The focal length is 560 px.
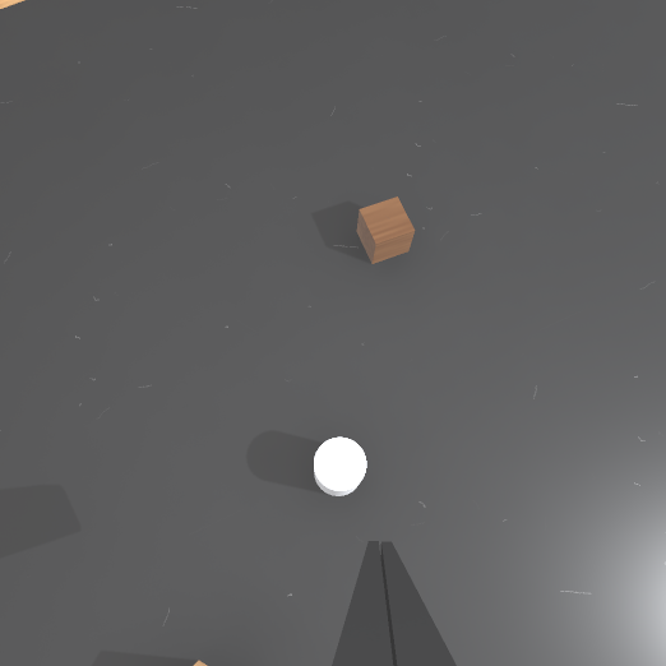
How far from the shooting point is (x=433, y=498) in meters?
0.25

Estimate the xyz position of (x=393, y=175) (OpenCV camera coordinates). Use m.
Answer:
(0.033, -0.085, 0.307)

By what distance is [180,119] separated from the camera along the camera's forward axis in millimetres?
316

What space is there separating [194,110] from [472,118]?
0.16m

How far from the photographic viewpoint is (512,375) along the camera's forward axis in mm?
268

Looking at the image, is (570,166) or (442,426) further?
(570,166)

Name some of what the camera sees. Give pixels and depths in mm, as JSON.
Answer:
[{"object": "cube", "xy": [384, 230], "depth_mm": 271}, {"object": "cap", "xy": [340, 466], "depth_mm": 227}]

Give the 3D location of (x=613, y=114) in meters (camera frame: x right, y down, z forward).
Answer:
(0.161, -0.125, 0.326)

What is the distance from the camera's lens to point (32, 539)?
9.34 inches

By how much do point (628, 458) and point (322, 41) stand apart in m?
0.28

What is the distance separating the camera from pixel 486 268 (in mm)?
288

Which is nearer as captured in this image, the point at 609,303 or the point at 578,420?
the point at 578,420

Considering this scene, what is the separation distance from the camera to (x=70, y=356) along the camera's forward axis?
26.6cm

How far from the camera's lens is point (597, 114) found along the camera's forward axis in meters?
0.33

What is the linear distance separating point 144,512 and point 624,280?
0.26 m

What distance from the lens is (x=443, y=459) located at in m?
0.25

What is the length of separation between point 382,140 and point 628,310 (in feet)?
0.52

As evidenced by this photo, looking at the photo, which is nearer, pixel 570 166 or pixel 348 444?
pixel 348 444
